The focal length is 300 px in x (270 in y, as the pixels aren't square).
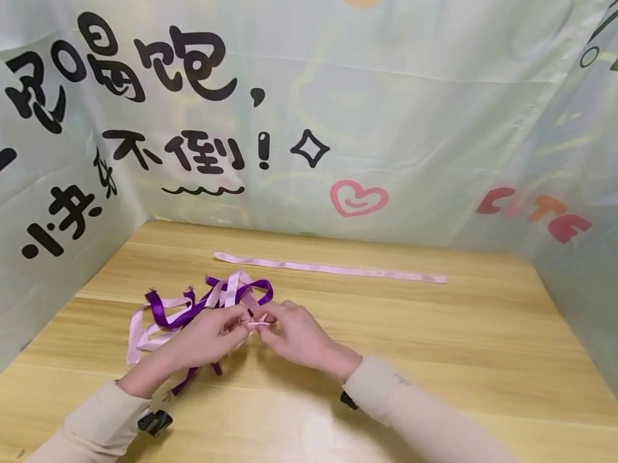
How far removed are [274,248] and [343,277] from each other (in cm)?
18.6

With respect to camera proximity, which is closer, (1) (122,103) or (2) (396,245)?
(1) (122,103)

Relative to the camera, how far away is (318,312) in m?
0.585

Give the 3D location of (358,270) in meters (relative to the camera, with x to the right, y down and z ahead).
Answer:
(0.114, 0.100, 0.691)

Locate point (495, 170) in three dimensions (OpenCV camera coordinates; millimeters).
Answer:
(356, -130, 555)

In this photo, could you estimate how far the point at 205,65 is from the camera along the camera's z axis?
1.533 ft

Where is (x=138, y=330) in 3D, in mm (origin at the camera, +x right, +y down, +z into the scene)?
(-304, 198, 562)

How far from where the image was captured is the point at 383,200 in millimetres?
629

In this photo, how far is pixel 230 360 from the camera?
0.524 metres

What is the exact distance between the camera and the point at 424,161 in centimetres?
54.3

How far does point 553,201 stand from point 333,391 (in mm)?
595

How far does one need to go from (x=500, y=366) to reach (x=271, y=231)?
1.893 feet

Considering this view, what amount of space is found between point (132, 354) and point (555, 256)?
2.889 feet

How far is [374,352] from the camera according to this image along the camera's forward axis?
52.4 centimetres

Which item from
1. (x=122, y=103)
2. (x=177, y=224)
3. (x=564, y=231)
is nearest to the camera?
(x=122, y=103)

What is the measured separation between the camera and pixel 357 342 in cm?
53.8

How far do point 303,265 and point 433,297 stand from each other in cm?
29.4

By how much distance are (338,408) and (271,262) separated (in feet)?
1.147

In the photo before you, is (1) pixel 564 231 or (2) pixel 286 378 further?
(1) pixel 564 231

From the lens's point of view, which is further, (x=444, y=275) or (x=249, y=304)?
(x=444, y=275)

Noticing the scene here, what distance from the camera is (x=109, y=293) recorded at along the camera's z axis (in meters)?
0.630

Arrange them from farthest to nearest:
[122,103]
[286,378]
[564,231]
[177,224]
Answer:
[177,224] > [564,231] > [122,103] > [286,378]

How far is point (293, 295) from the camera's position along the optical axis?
0.618m
